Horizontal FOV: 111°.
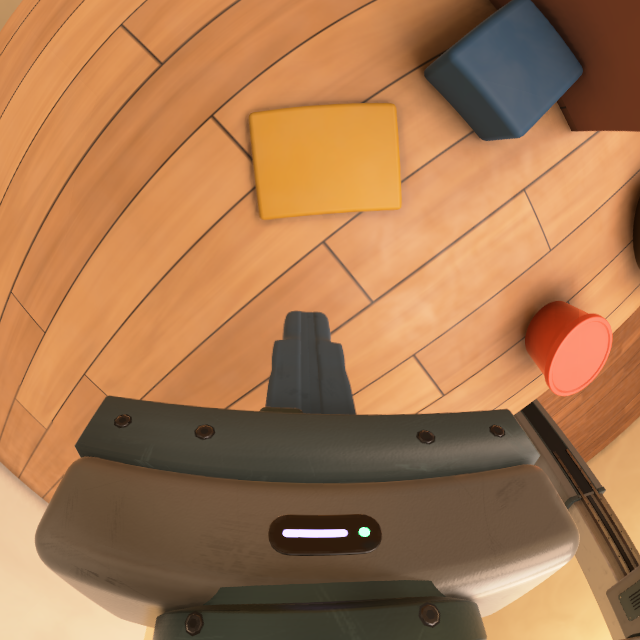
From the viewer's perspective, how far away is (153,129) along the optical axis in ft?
0.809

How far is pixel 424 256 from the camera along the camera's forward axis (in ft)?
1.014

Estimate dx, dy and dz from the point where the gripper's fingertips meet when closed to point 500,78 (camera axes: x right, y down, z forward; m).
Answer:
(0.144, -0.187, 0.012)

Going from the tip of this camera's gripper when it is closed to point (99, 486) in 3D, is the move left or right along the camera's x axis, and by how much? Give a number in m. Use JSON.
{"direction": "left", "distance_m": 0.035}

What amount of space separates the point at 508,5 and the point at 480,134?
0.129m

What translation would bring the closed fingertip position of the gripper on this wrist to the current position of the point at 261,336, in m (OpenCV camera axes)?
(-0.054, 0.013, 0.178)

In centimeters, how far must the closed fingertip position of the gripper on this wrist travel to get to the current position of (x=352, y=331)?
18.3

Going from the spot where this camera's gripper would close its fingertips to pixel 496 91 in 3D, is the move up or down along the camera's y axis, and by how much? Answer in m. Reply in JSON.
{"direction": "up", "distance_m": 0.176}

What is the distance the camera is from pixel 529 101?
18.2 centimetres

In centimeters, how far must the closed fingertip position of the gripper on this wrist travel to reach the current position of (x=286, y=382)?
6.0

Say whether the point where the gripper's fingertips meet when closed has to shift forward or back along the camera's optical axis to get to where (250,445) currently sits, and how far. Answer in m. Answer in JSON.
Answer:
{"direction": "back", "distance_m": 0.098}

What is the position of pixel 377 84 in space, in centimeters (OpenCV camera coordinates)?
(5.1, -20.9, 23.8)

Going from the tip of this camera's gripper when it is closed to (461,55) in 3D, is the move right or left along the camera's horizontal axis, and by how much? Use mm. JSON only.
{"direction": "right", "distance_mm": 110}

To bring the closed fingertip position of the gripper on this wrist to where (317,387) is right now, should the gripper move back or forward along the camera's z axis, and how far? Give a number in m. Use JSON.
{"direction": "back", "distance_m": 0.057}

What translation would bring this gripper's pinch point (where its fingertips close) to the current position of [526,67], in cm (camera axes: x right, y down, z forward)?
(17.0, -20.4, 0.6)

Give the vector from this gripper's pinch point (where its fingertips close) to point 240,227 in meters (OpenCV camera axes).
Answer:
(-0.067, -0.091, 0.129)

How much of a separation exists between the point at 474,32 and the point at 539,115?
0.084m

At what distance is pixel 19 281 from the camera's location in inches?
11.83

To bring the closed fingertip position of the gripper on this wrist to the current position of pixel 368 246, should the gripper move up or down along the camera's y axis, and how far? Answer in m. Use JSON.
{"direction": "up", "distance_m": 0.074}

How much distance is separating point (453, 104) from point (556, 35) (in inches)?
4.94
